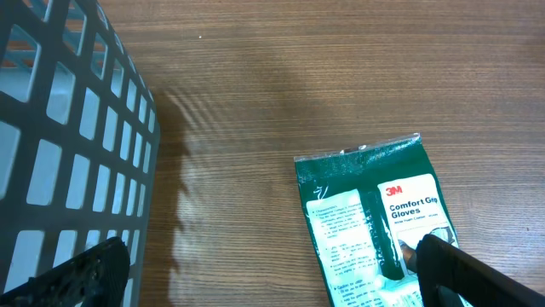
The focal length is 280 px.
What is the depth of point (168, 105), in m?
0.304
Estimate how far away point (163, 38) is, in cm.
32.8
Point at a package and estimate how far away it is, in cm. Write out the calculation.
Pixel: (373, 201)
Edges: (312, 240), (447, 214)
Apparent size = sqrt((447 - 312)**2 + (240 - 214)**2) = 137 px
Real size ~ 12.9 cm
Depth = focal length * real size / apparent size = 280 * 12.9 / 137 = 26.4 cm
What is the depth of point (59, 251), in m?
0.129
